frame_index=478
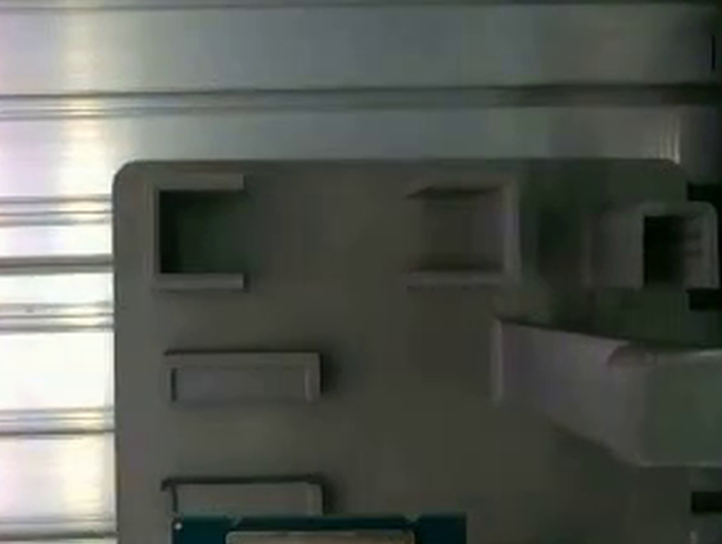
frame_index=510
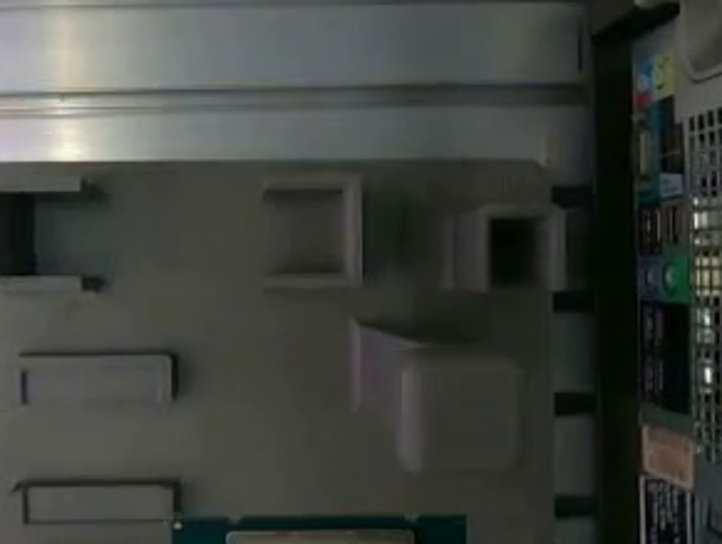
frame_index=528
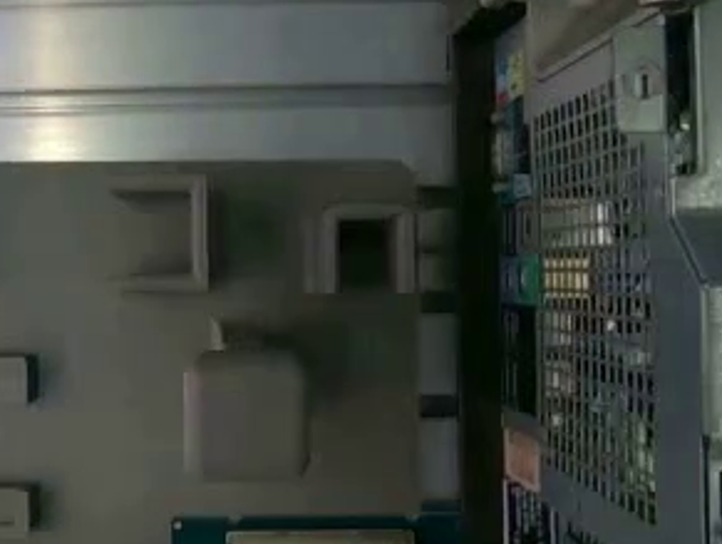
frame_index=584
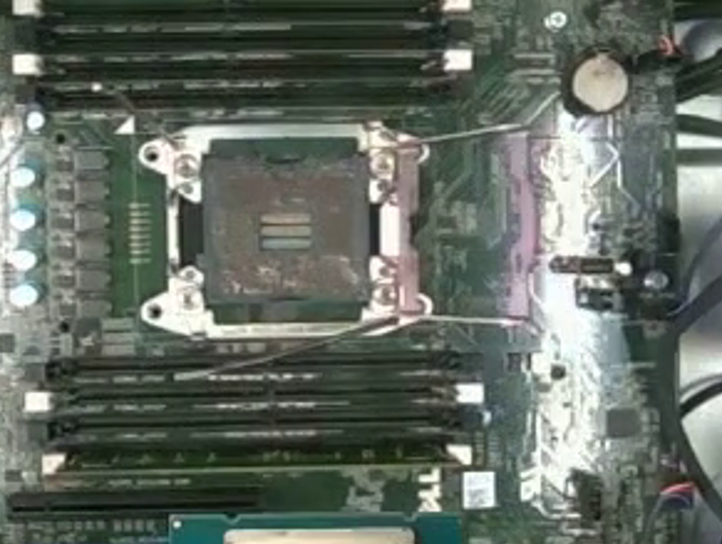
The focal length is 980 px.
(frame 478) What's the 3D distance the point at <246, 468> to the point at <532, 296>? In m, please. 0.125 meters
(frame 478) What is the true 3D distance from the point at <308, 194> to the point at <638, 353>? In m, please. 0.157 meters
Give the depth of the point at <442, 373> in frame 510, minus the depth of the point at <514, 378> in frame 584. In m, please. -0.134 meters
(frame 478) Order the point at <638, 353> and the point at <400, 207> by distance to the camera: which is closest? the point at <638, 353>
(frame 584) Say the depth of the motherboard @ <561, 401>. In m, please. 0.368 meters
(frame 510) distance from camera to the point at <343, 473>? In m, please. 0.369 meters
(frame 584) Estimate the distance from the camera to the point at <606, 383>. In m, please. 0.370 meters
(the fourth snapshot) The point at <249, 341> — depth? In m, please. 0.352 meters
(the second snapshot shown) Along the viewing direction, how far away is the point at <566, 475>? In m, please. 0.387 meters
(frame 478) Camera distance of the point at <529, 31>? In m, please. 0.384 meters
